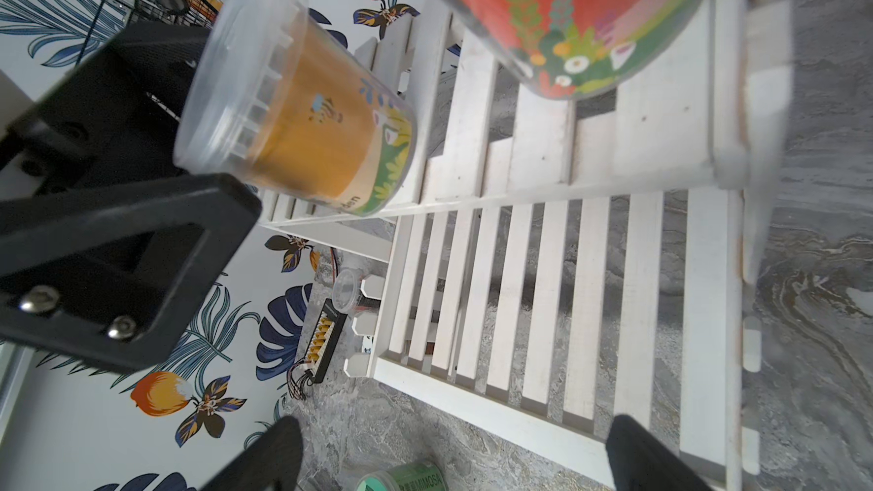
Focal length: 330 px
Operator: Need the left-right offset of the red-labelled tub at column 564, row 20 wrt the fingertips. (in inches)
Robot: right 0.8
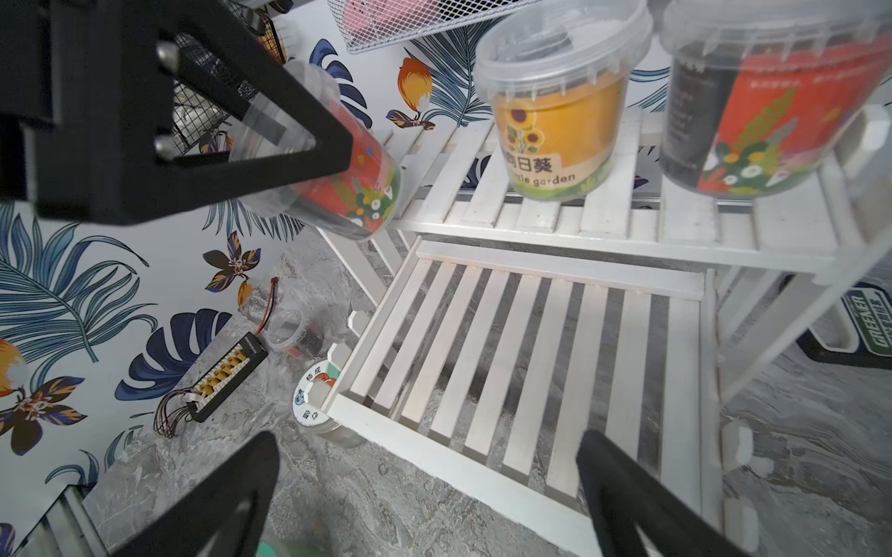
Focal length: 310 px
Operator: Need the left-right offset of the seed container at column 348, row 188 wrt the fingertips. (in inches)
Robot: left 1.8
